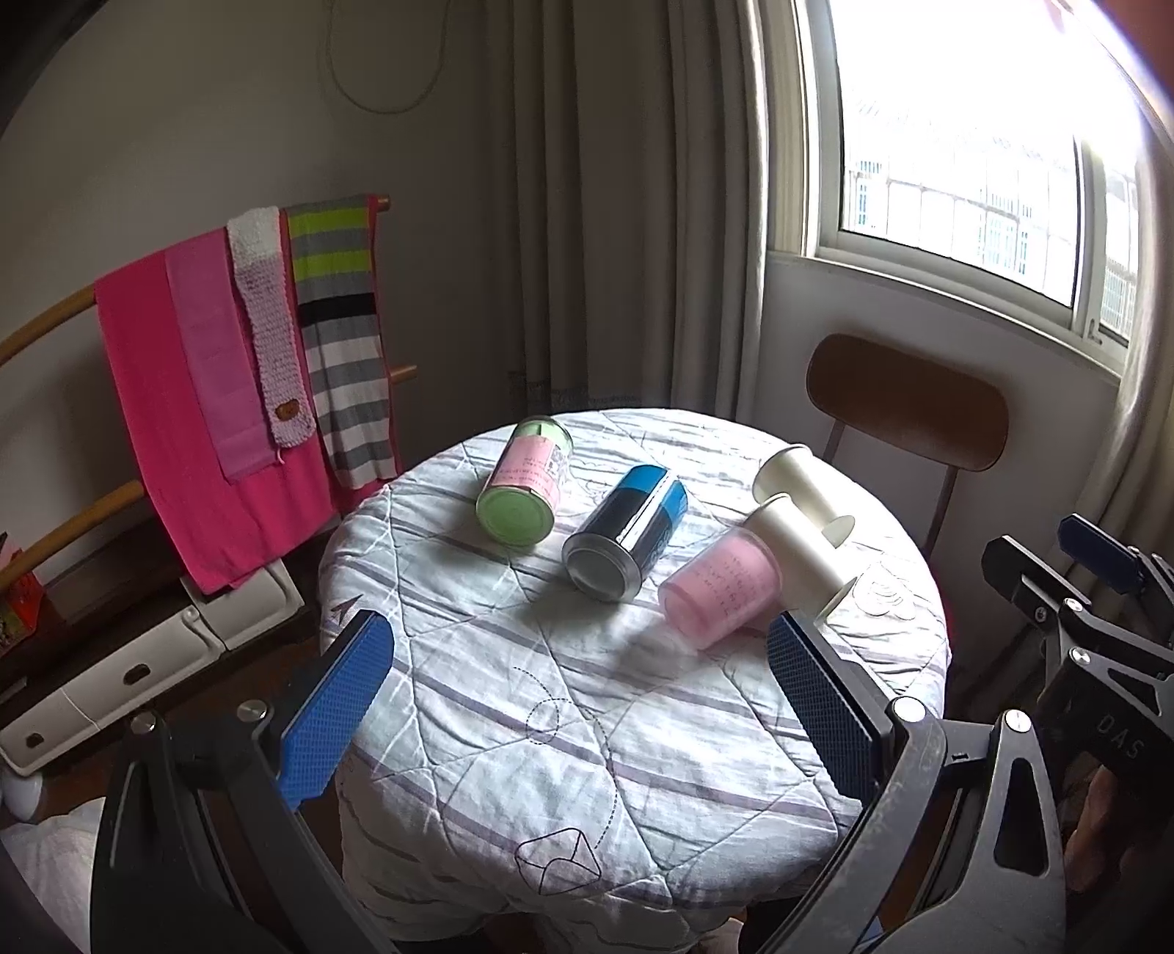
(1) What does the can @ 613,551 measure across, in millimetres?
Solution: 58
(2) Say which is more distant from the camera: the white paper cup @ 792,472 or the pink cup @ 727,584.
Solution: white paper cup
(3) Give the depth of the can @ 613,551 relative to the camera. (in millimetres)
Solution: 302
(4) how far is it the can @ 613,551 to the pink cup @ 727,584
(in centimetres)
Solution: 7.9
